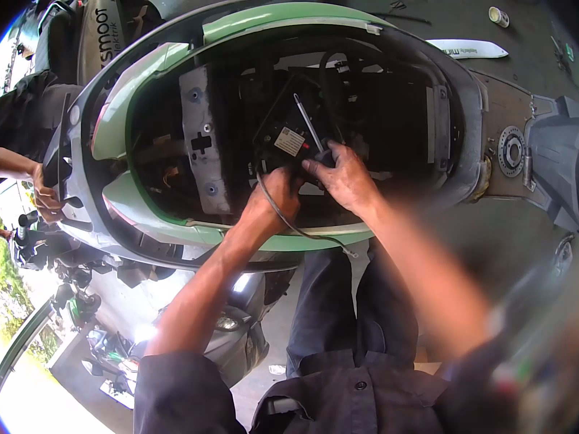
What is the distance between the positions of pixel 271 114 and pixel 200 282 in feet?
0.891

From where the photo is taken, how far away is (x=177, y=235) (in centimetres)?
36.6

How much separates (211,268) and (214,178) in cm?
12.2

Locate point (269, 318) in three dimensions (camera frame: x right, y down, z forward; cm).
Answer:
(-16.6, 84.2, 171.6)

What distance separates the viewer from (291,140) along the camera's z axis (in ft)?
1.091

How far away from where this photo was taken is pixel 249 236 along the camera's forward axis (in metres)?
0.267

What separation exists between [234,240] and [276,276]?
0.999 metres

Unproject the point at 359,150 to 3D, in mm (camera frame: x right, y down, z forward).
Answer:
(172, -166, 512)

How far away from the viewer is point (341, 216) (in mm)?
451

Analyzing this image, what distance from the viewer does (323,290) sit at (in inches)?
21.48

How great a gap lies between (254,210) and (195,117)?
15.1cm

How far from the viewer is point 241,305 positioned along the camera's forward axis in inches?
35.12

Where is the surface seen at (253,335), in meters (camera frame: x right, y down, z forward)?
(-0.154, 0.503, 0.840)

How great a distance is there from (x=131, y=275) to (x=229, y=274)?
78.2 centimetres

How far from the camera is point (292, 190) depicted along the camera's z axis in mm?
312

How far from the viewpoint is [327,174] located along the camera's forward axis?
11.72 inches

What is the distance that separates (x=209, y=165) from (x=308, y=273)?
466mm

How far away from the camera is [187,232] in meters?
0.355
